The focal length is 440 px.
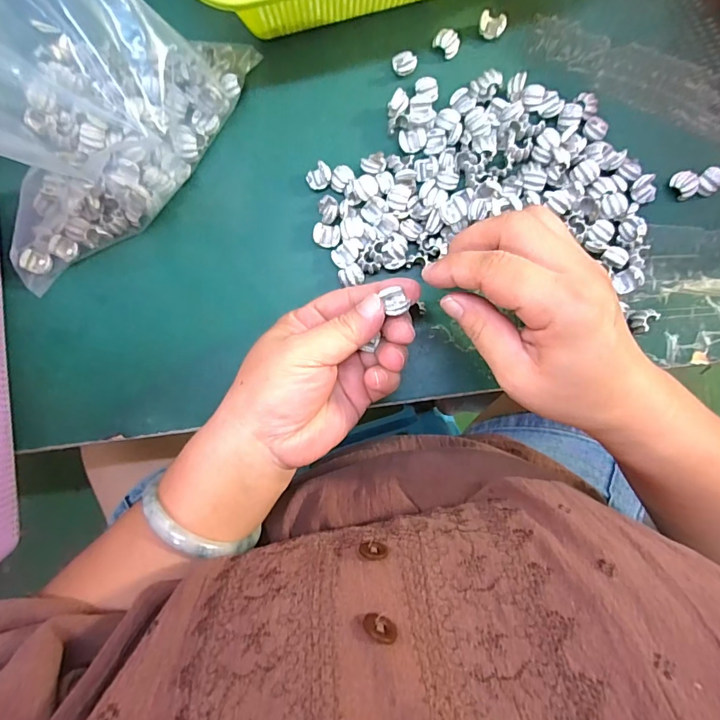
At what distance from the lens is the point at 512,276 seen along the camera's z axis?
0.622ft

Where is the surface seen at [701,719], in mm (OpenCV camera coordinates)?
(100, 106, 129)

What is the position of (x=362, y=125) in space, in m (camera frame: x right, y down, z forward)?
(0.001, -0.158, 0.297)

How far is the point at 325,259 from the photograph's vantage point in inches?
11.46

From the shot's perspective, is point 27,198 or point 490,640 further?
point 27,198

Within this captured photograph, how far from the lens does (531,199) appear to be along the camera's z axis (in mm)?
276

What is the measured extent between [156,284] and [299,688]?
0.824ft

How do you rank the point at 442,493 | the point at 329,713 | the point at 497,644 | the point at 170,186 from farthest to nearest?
the point at 170,186 > the point at 442,493 > the point at 497,644 > the point at 329,713

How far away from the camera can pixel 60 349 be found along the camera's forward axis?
295 mm

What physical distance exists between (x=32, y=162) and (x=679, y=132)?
0.390m

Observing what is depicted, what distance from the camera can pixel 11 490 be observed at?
0.276 metres

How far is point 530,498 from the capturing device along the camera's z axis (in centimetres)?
21.3

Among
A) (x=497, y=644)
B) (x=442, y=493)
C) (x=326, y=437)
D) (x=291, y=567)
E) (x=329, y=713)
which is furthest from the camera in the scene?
(x=442, y=493)

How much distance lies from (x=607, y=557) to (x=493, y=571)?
0.145 ft

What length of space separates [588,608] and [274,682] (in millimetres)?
111

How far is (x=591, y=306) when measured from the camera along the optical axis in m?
0.180

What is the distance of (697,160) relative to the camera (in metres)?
0.286

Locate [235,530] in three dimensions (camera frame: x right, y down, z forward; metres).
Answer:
(-0.067, 0.091, 0.235)

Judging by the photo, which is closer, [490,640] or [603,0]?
[490,640]

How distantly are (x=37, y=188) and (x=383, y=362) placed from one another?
249 millimetres

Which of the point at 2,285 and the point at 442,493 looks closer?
the point at 442,493

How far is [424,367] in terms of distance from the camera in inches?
11.33

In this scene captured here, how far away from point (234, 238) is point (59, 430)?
172mm
